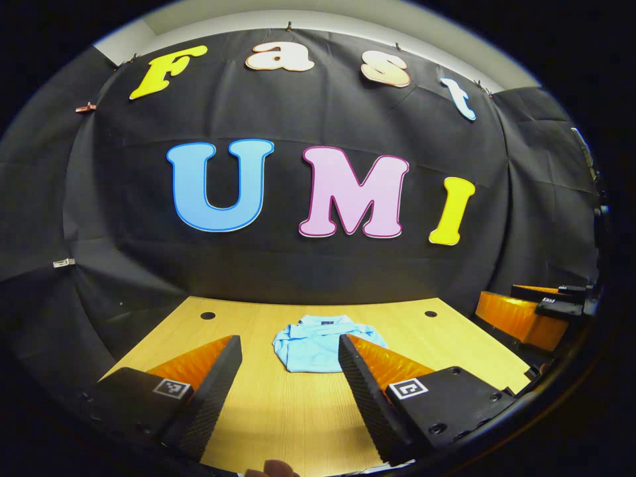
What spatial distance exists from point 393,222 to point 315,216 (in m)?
0.268

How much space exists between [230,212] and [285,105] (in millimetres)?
435

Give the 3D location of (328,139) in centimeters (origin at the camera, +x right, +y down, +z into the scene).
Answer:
(4.1, -35.2, 60.1)

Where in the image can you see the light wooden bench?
(277, 417)

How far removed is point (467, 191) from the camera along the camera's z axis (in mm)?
716

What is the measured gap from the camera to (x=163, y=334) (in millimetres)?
443

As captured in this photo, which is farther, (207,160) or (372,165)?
(372,165)

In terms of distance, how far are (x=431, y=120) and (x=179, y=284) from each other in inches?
48.80

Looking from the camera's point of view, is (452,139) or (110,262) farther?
(452,139)

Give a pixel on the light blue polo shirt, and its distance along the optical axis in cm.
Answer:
(321, 344), 52.5 cm

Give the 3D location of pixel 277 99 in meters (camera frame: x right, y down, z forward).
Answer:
(-0.111, -0.521, 0.545)

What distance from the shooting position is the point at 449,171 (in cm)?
68.9

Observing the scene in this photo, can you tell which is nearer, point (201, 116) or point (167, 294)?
point (201, 116)

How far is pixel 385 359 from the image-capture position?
0.343 feet

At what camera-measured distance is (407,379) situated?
0.077 metres

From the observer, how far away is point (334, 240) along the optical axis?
0.674m

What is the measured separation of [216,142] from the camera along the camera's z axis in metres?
0.534

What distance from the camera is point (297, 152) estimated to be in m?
0.594

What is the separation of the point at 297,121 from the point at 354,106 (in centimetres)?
21.6
